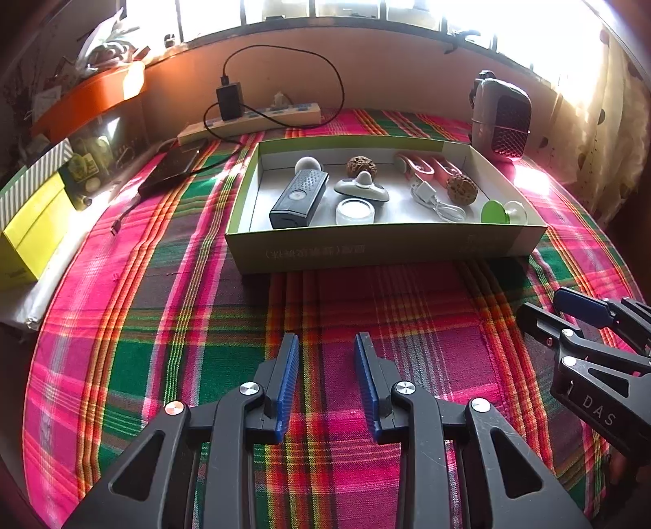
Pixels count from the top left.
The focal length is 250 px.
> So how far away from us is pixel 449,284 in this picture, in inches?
about 5.9 in
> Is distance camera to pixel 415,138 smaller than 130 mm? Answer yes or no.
no
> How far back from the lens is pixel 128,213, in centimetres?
about 22.1 cm
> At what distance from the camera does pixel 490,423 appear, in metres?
about 0.054 m
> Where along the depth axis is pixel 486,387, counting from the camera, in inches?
about 4.2 in
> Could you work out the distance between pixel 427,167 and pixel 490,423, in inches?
about 9.1 in
